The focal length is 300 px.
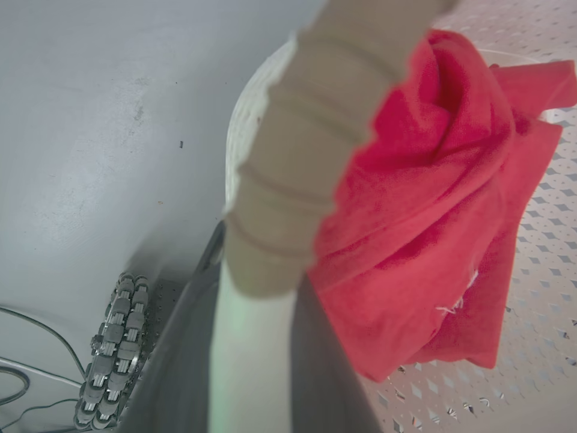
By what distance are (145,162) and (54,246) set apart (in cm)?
18.8

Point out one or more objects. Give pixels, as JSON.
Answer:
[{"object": "white loop handle", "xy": [252, 354]}]

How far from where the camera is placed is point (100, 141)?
0.374m

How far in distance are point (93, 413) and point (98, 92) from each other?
398 millimetres

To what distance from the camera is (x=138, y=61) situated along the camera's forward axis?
36.2 cm

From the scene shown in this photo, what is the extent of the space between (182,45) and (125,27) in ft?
0.245

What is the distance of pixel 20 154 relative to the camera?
348 mm

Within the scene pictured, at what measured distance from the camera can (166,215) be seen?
438 mm

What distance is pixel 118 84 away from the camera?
36.2 centimetres

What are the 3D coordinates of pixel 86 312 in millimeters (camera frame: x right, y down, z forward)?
(-332, 159, 453)

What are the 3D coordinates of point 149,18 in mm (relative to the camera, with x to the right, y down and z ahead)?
(-179, -259, 352)

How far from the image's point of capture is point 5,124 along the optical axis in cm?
33.1

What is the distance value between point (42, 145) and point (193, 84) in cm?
22.0

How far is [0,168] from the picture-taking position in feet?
1.130

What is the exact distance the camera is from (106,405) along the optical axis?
1.042ft

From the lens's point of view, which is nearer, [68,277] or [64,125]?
[64,125]

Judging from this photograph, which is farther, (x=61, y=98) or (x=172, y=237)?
(x=172, y=237)
